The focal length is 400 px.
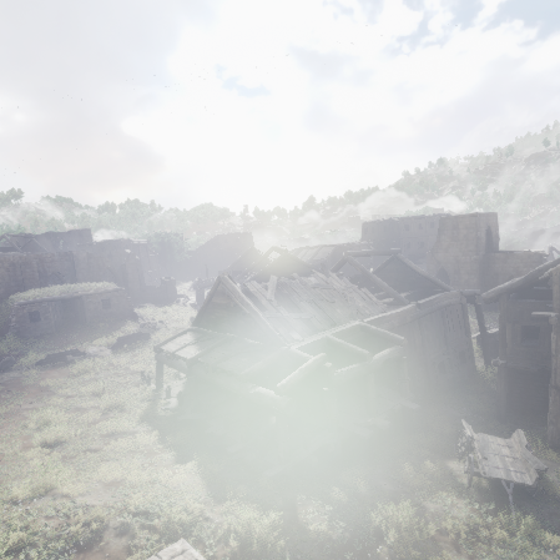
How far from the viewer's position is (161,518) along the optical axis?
36.3 ft

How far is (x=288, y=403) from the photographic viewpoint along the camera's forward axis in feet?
44.8

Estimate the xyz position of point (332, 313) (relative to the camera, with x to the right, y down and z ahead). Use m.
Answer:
(2.66, 1.75, 20.32)

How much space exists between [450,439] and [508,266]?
101ft

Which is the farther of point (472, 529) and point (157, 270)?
point (157, 270)

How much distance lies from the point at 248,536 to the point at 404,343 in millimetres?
10336

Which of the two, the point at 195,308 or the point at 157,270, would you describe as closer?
the point at 195,308

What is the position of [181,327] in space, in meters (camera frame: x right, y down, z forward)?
(-8.44, 4.12, 34.06)

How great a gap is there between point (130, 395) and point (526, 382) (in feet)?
68.2

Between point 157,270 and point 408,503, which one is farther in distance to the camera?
point 157,270

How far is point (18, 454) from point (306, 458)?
11427 mm

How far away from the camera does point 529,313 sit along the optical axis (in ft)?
59.3

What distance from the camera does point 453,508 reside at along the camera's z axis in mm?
12305

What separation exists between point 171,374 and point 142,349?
547 centimetres

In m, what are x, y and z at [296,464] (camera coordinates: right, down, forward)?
(0.56, 6.47, 13.85)

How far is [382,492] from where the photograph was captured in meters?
12.9

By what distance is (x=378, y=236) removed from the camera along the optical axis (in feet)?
198

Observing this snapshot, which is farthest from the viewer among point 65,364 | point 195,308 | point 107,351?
point 195,308

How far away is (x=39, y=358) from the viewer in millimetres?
26526

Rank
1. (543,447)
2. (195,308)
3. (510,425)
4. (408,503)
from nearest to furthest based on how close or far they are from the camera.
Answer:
(408,503)
(543,447)
(510,425)
(195,308)

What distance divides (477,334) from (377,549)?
28119 millimetres

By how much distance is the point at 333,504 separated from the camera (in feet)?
39.2

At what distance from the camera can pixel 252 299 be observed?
1965 cm
